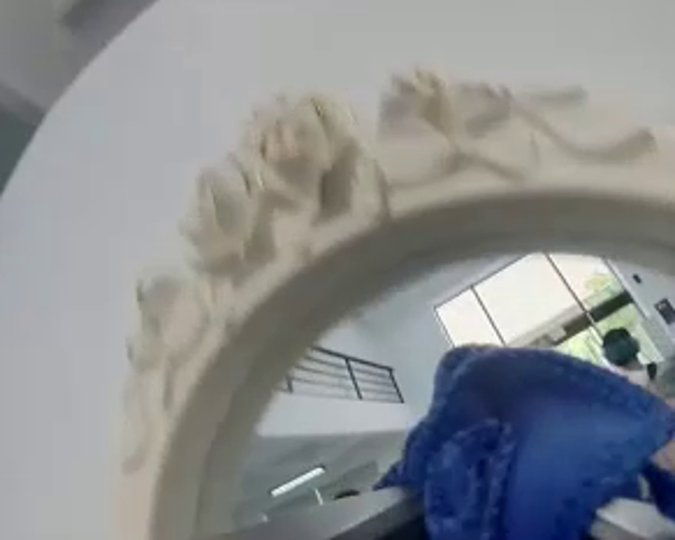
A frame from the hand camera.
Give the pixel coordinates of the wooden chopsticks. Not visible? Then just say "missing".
missing

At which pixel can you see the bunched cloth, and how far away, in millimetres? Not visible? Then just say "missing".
[516, 480], 65 mm

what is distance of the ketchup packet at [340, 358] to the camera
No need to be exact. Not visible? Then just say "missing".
missing

